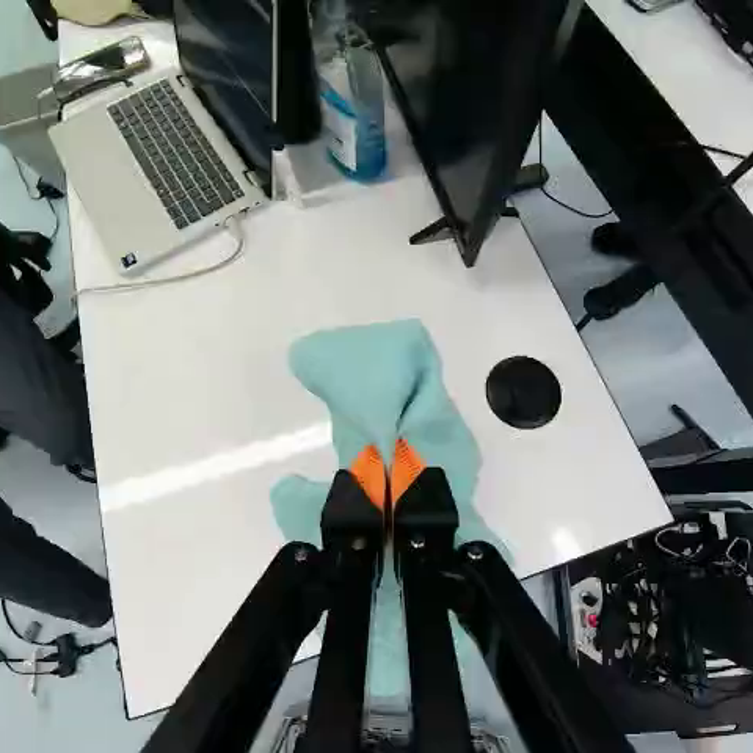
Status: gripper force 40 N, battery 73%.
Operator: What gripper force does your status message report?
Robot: The reported gripper force is 40 N.
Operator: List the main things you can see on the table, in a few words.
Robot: Laptop, monitor, bottle, cloth, black disc, phone-like object
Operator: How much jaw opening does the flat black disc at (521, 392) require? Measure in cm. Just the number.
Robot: 9
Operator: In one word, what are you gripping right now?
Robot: Cloth
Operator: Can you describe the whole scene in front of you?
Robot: I'm looking down at a white table with a pale teal cloth pinched between my orange-tipped jaws. An open silver laptop, a bottle of blue liquid and a dark screen stand toward the far side, and a flat black disc lies to the right. Around the table are people's legs in dark trousers, cables and other equipment on a pale floor.
